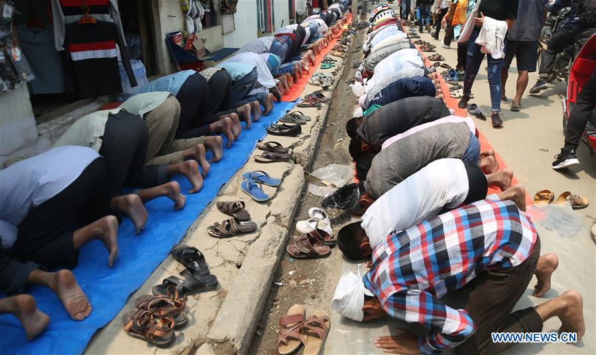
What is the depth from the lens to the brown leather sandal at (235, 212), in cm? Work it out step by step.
Edge pixels: (216, 203), (250, 219)
Actual size across the line of sight ~ 31.3 cm
Size in pixels = sqrt((250 - 216)**2 + (219 - 203)**2) = 38 px
Focal length ~ 410 px
Depth = focal length * actual size / size in pixels = 410 * 31.3 / 38 = 337.7 cm
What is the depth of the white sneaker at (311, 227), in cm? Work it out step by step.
Edge pixels: (295, 226), (332, 229)
Actual size across the line of sight ~ 31.4 cm
Size in pixels = sqrt((332 - 295)**2 + (229 - 226)**2) = 37 px
Depth = focal length * actual size / size in pixels = 410 * 31.4 / 37 = 347.9 cm
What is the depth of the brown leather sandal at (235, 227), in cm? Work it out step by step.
Edge pixels: (207, 232), (255, 222)
Actual size across the line of sight ~ 37.3 cm
Size in pixels = sqrt((255 - 207)**2 + (232 - 222)**2) = 49 px
Depth = focal length * actual size / size in pixels = 410 * 37.3 / 49 = 312.1 cm
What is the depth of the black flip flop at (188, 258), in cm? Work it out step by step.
Edge pixels: (175, 245), (209, 273)
Actual size across the line of sight ~ 29.2 cm
Size in pixels = sqrt((209 - 175)**2 + (273 - 245)**2) = 44 px
Depth = focal length * actual size / size in pixels = 410 * 29.2 / 44 = 272.1 cm
